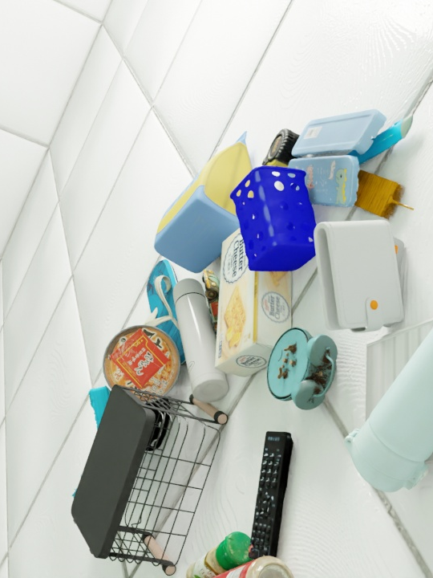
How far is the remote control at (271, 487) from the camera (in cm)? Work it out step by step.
Opposite edges: (280, 431), (262, 556)
Actual size across the line of sight ~ 15.0 cm
Size in the image = sqrt((280 - 262)**2 + (556 - 431)**2) = 126 px
Focal length ~ 740 px
Distance from the camera = focal length * actual size / size in the image = 740 * 15.0 / 126 = 88.1 cm
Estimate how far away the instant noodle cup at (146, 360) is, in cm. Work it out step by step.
Opposite edges: (103, 360), (180, 360)
Actual size across the line of sight ~ 12.6 cm
Size in the image = 180 - 103 = 77 px
Distance from the camera = focal length * actual size / size in the image = 740 * 12.6 / 77 = 121.1 cm
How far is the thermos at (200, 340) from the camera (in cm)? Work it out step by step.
Opposite edges: (187, 279), (213, 402)
Actual size across the line of sight ~ 19.3 cm
Size in the image = sqrt((213 - 187)**2 + (402 - 279)**2) = 126 px
Distance from the camera = focal length * actual size / size in the image = 740 * 19.3 / 126 = 113.3 cm
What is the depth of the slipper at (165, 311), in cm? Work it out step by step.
Opposite edges: (170, 263), (180, 363)
Actual size across the line of sight ~ 17.6 cm
Size in the image = sqrt((180 - 170)**2 + (363 - 263)**2) = 100 px
Distance from the camera = focal length * actual size / size in the image = 740 * 17.6 / 100 = 130.2 cm
